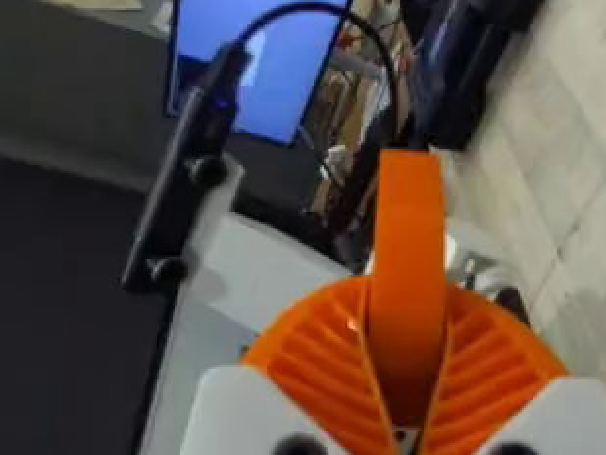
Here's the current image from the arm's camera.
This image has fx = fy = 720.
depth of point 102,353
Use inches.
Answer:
97.6 in
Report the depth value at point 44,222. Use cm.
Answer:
287.3 cm
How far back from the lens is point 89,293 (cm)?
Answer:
266.7 cm
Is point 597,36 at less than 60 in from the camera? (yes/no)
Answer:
yes
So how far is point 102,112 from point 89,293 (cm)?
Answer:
78.0 cm
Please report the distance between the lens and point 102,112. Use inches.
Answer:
118.7 in
